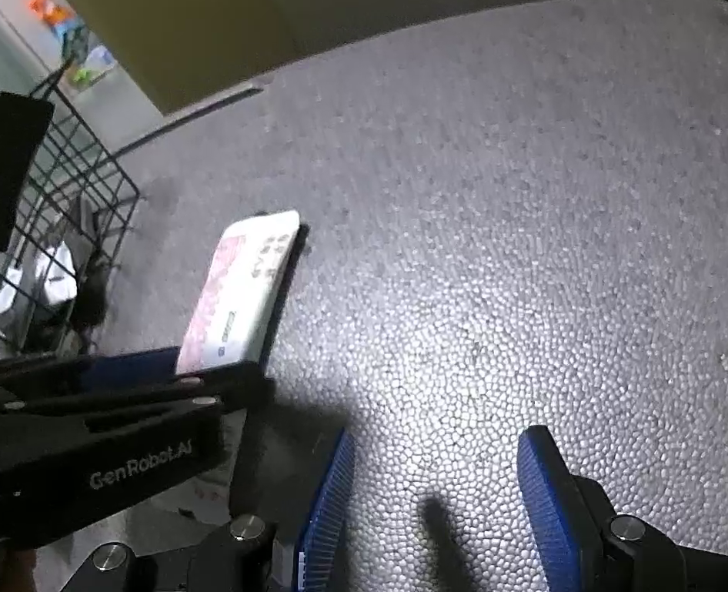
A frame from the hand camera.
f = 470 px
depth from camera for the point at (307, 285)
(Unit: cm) That's 21.9 centimeters.
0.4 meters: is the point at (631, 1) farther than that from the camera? no
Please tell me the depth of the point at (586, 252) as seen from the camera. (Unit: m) The camera is 0.172 meters from the point at (586, 252).
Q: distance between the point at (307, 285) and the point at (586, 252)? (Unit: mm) About 123 millimeters.
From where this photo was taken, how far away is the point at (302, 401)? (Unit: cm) It's roughly 19.3 centimeters from the lens.
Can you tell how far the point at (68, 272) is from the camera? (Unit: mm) It's roughly 265 millimeters from the lens.
